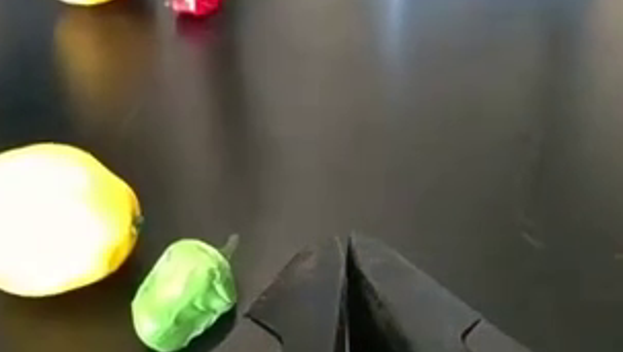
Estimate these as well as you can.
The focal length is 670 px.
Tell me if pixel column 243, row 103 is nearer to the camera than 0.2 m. Nope
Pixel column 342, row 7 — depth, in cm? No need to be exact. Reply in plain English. The camera sees pixel column 342, row 7 at a depth of 42 cm.
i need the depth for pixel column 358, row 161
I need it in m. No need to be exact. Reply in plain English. Pixel column 358, row 161 has a depth from the camera of 0.31 m.
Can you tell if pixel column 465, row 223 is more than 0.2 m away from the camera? Yep
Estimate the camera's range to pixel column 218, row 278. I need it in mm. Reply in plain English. From the viewpoint of this photo, pixel column 218, row 278 is 228 mm away.
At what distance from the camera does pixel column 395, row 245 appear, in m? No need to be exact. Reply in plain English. Pixel column 395, row 245 appears at a camera distance of 0.27 m.
